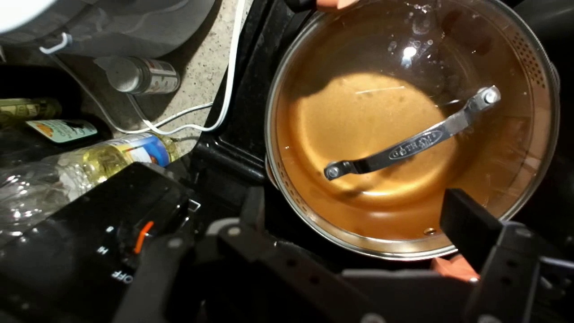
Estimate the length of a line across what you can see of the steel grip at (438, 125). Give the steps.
True size ~ 13.5 cm
Edges: (330, 180), (500, 95)
Apparent size = sqrt((500 - 330)**2 + (180 - 95)**2) = 190 px
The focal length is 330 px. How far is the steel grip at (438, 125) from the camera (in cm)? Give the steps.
Depth = focal length * true size / apparent size = 330 * 13.5 / 190 = 23.4 cm
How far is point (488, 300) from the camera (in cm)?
7.6
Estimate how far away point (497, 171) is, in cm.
29.1
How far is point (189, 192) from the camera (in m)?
0.29
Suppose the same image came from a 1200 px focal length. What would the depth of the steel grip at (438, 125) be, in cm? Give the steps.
Depth = focal length * true size / apparent size = 1200 * 13.5 / 190 = 85.3 cm
